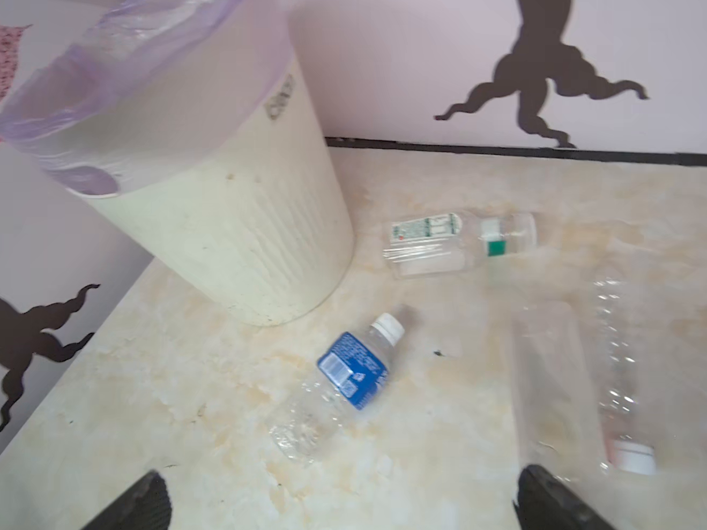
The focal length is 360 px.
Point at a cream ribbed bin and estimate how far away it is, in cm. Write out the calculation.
Location: (231, 226)
Edges: (134, 240), (290, 39)
Span in the image = sqrt((290 - 134)^2 + (240 - 39)^2) = 254 px
Physical span ≈ 22.0 cm
Distance = focal length * physical span / span in the image = 360 * 22.0 / 254 = 31.2 cm
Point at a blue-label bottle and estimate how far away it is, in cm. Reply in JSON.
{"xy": [352, 372], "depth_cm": 34.0}
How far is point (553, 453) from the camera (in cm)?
30.5
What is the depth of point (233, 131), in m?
0.28
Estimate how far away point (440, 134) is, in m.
0.58
